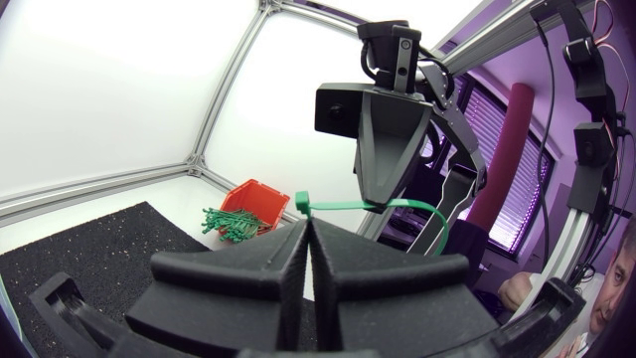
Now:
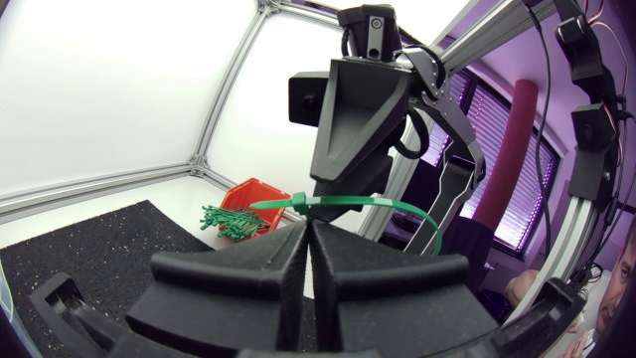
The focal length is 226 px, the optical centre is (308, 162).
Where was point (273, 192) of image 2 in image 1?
[272, 193]
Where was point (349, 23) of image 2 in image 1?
[369, 37]
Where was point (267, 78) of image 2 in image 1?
[267, 77]
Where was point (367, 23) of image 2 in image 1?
[396, 44]
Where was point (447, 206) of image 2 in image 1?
[449, 212]
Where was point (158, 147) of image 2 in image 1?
[156, 147]
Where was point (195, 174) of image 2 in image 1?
[192, 174]
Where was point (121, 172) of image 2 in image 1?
[119, 172]
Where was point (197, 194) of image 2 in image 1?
[195, 194]
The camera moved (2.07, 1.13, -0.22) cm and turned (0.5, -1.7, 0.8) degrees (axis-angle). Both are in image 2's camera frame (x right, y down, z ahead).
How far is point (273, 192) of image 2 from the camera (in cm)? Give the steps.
In image 1: (272, 193)
Lens distortion: small
Corrected for the turn = (272, 193) rotated by (-0.5, 1.7, -0.8) degrees = (279, 195)
Shift in x = 279 - 273 = 6 px, too small to triangulate
Estimated depth ≈ 71.2 cm
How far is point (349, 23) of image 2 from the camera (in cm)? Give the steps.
In image 1: (369, 37)
Lens distortion: too large to triangulate
Estimated depth ≈ 18.4 cm
